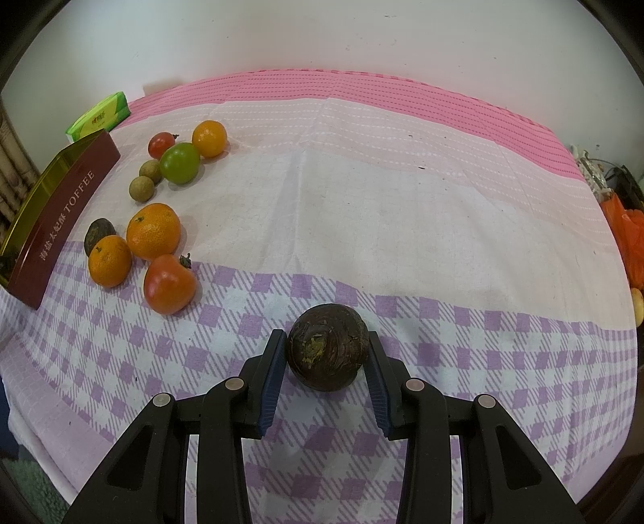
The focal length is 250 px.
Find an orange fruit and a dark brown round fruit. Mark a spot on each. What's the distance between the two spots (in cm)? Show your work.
Orange fruit: at (153, 233), depth ~ 12.8 cm
Dark brown round fruit: at (327, 346), depth ~ 10.1 cm
Difference across the image ~ 12.2 cm
Depth difference = 12.8 - 10.1 = 2.7 cm
Total distance = sqrt(difference across the image**2 + depth difference**2) = sqrt(12.2**2 + 2.7**2) = 12.5 cm
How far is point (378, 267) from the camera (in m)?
0.148
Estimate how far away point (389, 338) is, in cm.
12.8
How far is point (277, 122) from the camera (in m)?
0.228
